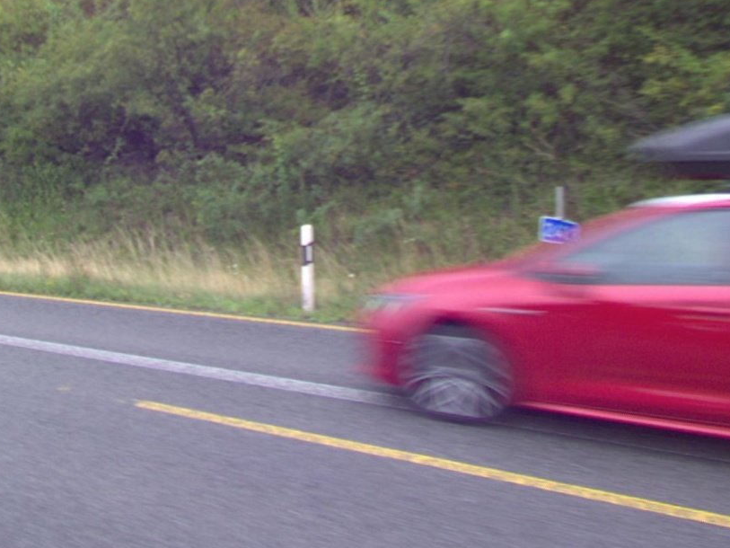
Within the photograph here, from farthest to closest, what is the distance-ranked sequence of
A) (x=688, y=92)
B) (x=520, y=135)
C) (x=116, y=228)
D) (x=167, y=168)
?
(x=167, y=168)
(x=116, y=228)
(x=520, y=135)
(x=688, y=92)

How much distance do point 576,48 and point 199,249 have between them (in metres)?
6.45

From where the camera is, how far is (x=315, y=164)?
46.6 feet

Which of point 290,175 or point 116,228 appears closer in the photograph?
point 290,175

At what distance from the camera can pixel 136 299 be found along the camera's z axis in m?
11.9

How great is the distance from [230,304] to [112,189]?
602 cm

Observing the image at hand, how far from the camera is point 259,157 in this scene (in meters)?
14.8

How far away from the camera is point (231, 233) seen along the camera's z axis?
14540 mm

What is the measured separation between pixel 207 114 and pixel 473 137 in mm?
4418

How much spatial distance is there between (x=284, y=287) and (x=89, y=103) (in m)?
7.64

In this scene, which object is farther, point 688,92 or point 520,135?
point 520,135

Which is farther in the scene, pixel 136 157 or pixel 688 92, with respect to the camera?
pixel 136 157

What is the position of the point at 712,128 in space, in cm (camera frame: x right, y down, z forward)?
(416, -177, 1199)

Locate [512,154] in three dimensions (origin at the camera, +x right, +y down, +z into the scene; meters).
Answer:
(1.97, -1.61, 12.96)

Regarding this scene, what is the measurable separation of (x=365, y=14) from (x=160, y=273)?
18.1ft

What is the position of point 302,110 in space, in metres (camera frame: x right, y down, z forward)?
(-1.03, -2.60, 14.72)

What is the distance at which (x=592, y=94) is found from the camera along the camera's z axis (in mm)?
12367

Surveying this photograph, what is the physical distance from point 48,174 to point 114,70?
305 cm

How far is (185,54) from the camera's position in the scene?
15.9 meters

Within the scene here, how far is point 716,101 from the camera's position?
12.3 metres

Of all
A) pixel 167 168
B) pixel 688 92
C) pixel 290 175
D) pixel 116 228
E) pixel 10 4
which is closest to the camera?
pixel 688 92

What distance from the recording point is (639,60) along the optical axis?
13.8m

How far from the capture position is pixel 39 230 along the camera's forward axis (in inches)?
648
